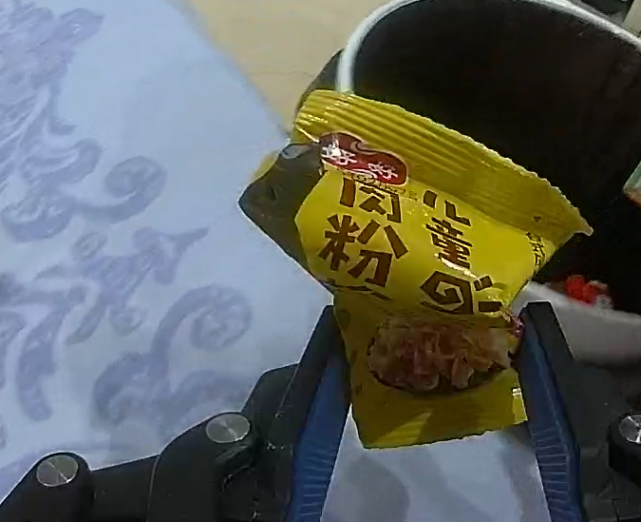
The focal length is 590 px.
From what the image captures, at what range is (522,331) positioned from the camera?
10.6cm

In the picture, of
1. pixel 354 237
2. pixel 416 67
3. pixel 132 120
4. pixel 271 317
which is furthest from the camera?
pixel 416 67

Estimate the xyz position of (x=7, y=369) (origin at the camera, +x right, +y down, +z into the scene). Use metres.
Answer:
(-0.101, 0.037, 0.167)

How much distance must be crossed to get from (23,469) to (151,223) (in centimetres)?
9.3

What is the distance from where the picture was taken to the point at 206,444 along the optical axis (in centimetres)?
8.5

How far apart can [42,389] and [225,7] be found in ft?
3.588

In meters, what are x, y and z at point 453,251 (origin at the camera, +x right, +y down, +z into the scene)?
(0.022, -0.001, 0.096)

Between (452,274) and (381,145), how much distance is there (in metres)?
0.028

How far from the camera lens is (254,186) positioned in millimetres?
108

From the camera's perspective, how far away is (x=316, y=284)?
0.190 m

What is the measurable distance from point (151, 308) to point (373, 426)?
93 mm

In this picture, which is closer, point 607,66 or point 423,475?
point 423,475

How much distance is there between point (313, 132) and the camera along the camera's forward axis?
0.108 metres

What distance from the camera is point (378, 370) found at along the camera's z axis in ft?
0.361

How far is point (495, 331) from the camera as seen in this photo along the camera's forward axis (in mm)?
103

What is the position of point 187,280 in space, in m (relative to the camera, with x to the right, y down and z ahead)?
(-0.043, 0.007, 0.188)

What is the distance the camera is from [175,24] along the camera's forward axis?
0.264 meters

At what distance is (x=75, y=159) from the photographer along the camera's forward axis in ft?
0.683

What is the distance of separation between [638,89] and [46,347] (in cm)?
30.8

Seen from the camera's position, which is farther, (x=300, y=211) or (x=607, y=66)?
(x=607, y=66)

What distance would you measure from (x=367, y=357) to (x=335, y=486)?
0.070 metres

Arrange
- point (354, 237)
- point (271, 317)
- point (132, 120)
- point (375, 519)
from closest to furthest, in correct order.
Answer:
point (354, 237), point (375, 519), point (271, 317), point (132, 120)

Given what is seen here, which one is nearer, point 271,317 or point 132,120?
point 271,317
